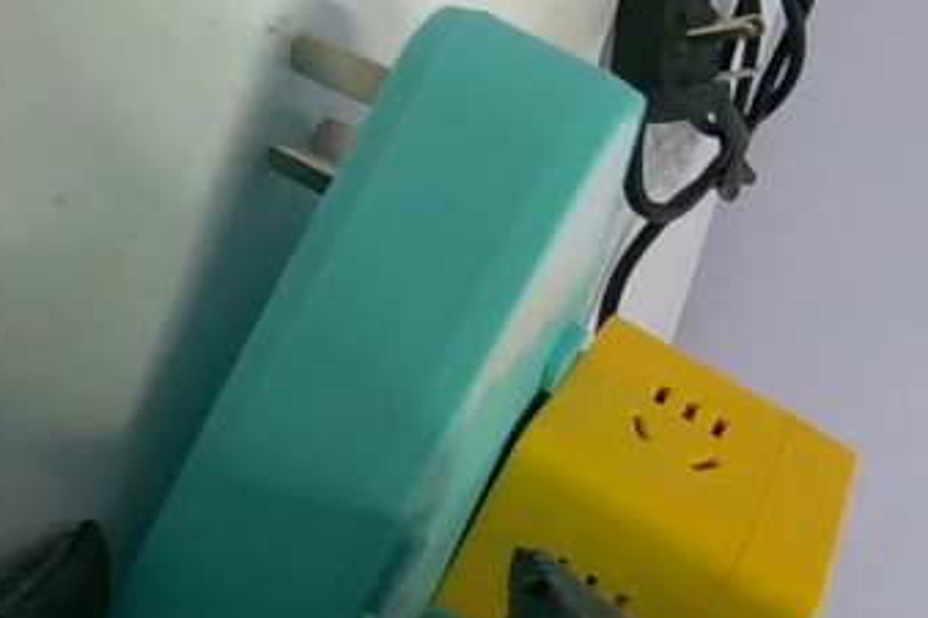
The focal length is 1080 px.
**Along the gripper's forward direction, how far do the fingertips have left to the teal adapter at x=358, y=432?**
0.006 m

